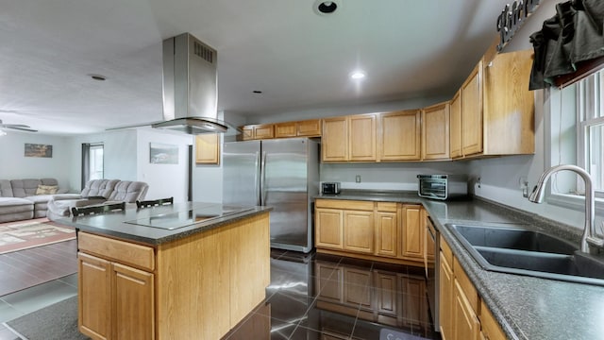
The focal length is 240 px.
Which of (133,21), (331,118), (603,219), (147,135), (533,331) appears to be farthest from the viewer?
(147,135)

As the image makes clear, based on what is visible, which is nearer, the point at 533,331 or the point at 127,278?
the point at 533,331

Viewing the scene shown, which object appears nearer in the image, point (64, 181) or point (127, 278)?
point (127, 278)

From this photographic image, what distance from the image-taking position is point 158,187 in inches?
276

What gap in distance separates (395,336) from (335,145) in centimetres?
278

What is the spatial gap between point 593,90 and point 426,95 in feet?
7.86

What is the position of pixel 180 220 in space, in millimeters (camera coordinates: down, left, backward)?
(378, 908, -1827)

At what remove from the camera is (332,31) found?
80.0 inches

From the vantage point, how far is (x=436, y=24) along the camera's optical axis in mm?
1923

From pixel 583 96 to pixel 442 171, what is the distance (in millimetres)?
2342

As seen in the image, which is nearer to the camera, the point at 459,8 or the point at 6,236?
the point at 459,8

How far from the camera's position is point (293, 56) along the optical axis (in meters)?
2.46

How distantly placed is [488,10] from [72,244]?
6.30 meters

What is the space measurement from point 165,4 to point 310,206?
2.88 metres

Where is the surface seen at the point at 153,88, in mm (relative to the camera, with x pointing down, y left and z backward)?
(-1134, 2064, -3389)

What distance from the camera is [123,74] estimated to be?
2.89 meters

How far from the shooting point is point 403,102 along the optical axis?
3.89 meters

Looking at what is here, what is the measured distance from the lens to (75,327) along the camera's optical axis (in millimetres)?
2010

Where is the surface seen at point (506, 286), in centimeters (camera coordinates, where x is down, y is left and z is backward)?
(41, -73, -87)

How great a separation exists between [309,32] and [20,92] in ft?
14.4

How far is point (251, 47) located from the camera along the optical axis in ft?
7.54

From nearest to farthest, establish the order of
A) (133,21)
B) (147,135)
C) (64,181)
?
(133,21), (147,135), (64,181)

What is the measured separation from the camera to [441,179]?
3131 mm
